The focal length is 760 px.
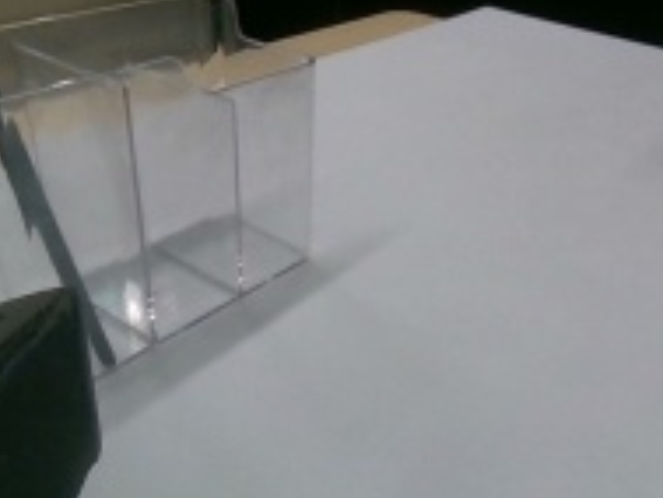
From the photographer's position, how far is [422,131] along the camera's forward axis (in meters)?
0.453

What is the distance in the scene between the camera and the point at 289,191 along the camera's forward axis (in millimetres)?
297

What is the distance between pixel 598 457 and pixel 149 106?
174mm

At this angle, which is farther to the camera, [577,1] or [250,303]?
[577,1]

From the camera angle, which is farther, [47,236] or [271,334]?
[271,334]

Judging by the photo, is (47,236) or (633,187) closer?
(47,236)

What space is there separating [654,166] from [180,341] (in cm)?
28.7

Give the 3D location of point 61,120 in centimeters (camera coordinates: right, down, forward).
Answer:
(-7.2, -3.4, 21.1)

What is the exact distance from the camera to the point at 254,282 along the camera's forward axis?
300 millimetres

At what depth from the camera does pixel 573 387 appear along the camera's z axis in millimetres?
258

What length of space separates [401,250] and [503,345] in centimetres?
7.4

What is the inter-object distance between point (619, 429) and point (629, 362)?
1.47 inches

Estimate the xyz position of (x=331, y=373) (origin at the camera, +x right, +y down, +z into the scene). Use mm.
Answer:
(0, 43, 263)

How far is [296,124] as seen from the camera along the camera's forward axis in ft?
0.935

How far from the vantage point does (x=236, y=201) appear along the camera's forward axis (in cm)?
27.6

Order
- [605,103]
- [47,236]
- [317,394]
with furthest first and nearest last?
[605,103] → [317,394] → [47,236]

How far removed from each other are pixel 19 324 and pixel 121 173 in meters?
0.160

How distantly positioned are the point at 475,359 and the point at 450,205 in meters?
0.119

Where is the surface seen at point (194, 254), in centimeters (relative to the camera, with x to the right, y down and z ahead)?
(-4.7, 0.2, 26.9)

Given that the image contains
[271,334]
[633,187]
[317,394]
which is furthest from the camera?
[633,187]

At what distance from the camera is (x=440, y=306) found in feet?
0.978

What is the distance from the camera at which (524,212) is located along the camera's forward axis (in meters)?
0.367

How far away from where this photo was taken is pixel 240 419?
0.798ft
